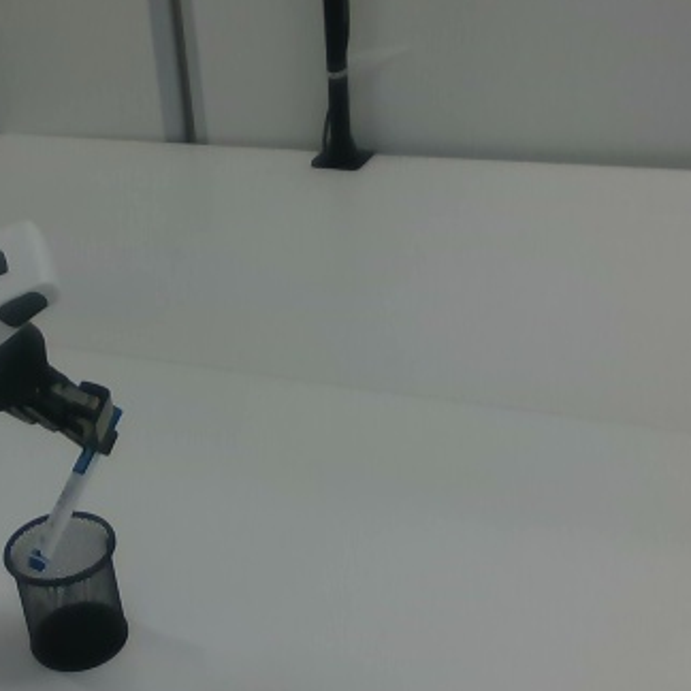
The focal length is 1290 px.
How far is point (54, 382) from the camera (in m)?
0.914
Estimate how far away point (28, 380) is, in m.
0.893
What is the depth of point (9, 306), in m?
0.829
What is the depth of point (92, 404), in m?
0.911
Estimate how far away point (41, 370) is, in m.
0.899
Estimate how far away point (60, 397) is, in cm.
91.3
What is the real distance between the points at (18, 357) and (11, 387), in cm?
2.2
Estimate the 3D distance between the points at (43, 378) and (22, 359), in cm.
2.7
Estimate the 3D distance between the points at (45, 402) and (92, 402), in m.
0.035
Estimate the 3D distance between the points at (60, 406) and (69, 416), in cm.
3.1
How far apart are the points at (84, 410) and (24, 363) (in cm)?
5.7
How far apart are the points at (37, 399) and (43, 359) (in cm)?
3.7
